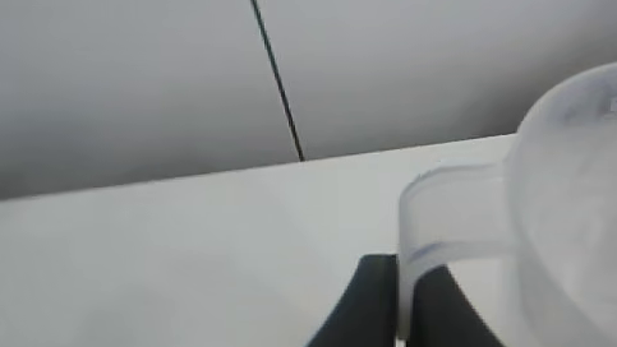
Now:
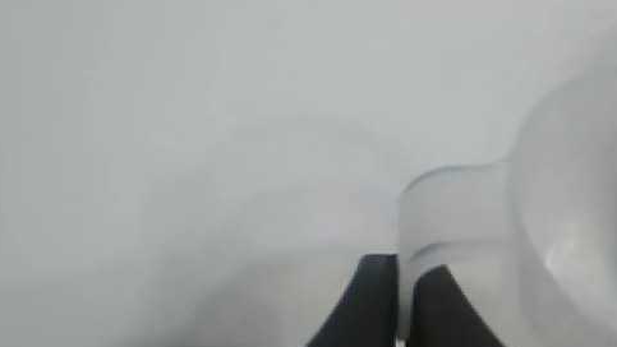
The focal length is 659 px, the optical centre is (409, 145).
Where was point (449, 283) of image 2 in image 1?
on the gripper
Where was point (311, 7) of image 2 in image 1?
[252, 344]
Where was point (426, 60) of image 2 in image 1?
out of view
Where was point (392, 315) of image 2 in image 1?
on the gripper
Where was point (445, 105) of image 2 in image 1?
out of view
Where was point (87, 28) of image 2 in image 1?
out of view
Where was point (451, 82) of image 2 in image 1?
out of view
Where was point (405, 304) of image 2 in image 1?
on the gripper
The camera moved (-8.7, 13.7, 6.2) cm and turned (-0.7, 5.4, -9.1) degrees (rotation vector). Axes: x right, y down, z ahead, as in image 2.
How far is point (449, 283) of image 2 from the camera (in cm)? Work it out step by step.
Same point in image 1: it moves with the camera, so can't triangulate
Depth by eye ≈ 10.4 cm
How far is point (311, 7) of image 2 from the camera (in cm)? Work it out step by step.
Same point in image 1: (252, 344)
Lens distortion: small
Without the rotation = (252, 344) rotated by (0.7, -5.4, 9.1) degrees = (156, 308)
Parallax in y = 308 − 7 = 301 px
Pixels from centre = 308 − 145 = 163 px
Depth = (focal length × move down − pixels from centre × move ahead) ÷ parallax = (659 × 13.7 − 163 × 6.2) ÷ 301 = (9028.3 − 1010.6) ÷ 301 = 8017.7 ÷ 301 = 26.6 cm
